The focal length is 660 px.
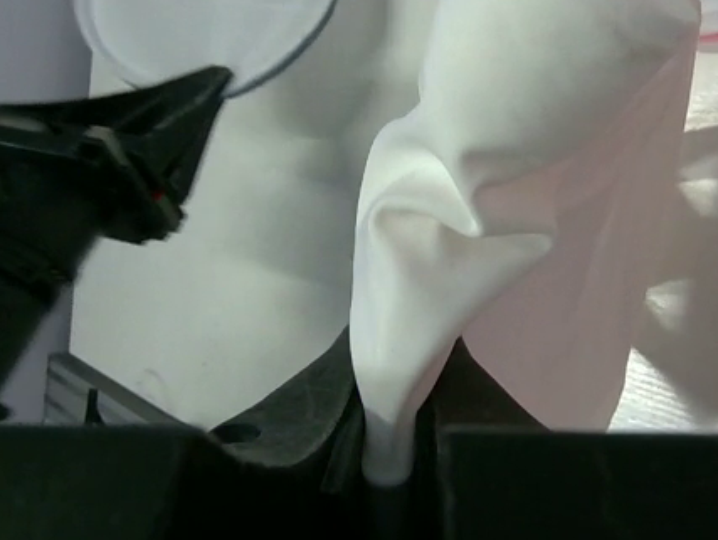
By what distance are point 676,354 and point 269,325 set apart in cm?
28.7

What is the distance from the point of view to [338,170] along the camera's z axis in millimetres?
425

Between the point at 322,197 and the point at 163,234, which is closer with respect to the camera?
the point at 163,234

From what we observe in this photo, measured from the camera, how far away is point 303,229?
45.0cm

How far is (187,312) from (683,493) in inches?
21.77

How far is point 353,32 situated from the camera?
0.41 m

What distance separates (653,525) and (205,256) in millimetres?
528

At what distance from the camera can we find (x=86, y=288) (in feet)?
2.33

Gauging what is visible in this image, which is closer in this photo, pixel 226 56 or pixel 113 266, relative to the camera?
pixel 226 56

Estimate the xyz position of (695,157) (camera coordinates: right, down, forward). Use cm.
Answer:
(14.1, -4.7, 26.2)

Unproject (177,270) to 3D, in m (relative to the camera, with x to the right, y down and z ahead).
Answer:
(-0.150, -0.001, 0.572)

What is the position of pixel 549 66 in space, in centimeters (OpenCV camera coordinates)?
(2.4, -2.5, 7.9)

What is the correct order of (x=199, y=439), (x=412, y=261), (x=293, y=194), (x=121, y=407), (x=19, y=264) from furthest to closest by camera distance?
(x=121, y=407) → (x=293, y=194) → (x=19, y=264) → (x=412, y=261) → (x=199, y=439)

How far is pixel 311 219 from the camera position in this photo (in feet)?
1.46

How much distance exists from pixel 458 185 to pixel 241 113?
441mm

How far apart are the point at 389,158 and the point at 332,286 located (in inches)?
13.22

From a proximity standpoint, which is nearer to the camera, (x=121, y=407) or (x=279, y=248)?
(x=279, y=248)

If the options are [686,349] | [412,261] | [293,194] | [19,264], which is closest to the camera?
[412,261]

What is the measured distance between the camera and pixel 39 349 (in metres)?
0.76

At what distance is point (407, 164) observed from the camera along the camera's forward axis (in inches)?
3.66

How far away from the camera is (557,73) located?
7.9cm

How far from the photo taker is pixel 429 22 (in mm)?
366
